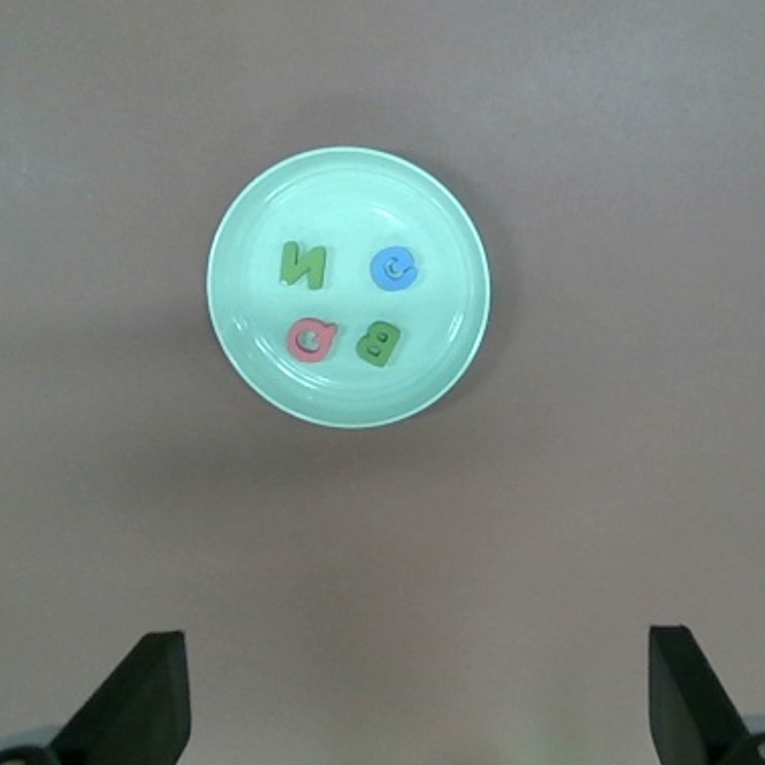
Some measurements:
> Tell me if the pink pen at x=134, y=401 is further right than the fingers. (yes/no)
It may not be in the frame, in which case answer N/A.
N/A
